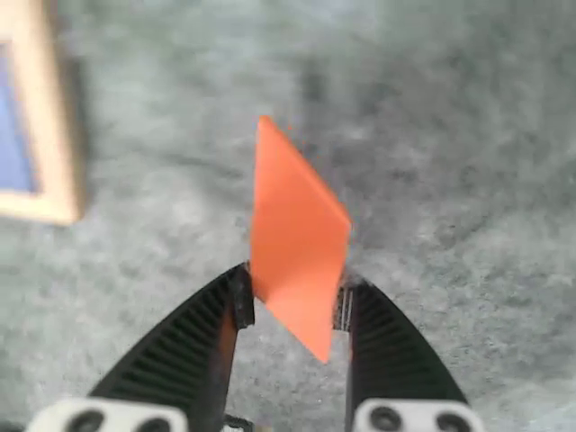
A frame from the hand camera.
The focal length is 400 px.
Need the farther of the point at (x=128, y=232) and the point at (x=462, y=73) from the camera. The point at (x=128, y=232).
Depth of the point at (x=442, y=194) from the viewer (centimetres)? 13.9 centimetres.
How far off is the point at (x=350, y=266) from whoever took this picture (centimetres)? 15.8 centimetres.
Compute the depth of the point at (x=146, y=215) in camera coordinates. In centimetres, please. 14.6 centimetres.
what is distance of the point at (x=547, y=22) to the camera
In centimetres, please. 10.6 centimetres.
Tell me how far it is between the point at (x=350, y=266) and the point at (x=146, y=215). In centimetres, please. 7.8 centimetres.
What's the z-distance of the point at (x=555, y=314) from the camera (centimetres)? 17.0 centimetres.
